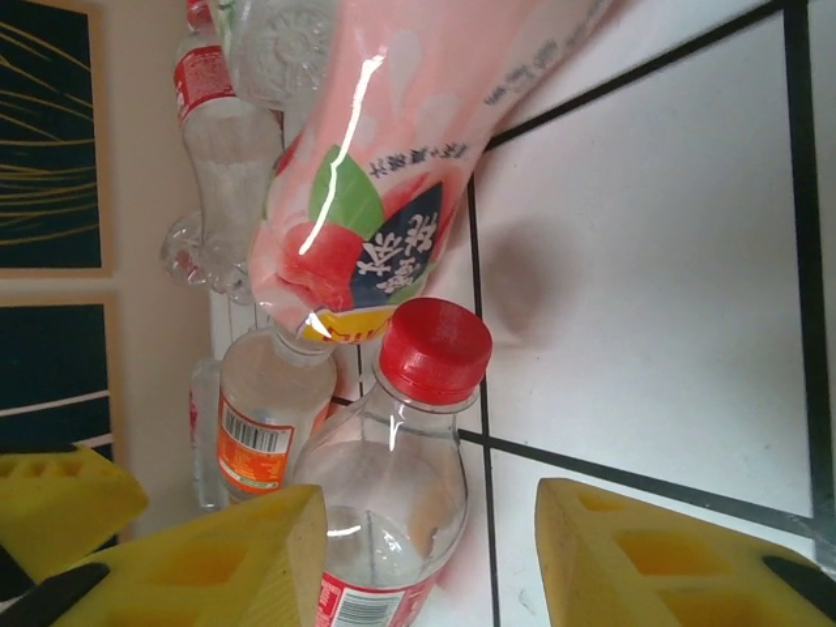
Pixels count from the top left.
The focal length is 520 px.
Input: If this photo were rotated 180 degrees, which would then sit nearer the top edge, the pink-labelled bottle @ (384,460) or the red cap @ (436,345)?
Output: the pink-labelled bottle
Input: If y coordinates were measured upward from the bottom edge of the photo, which of the red cap @ (436,345) or the pink-labelled bottle @ (384,460) would have the smaller y?
Output: the pink-labelled bottle
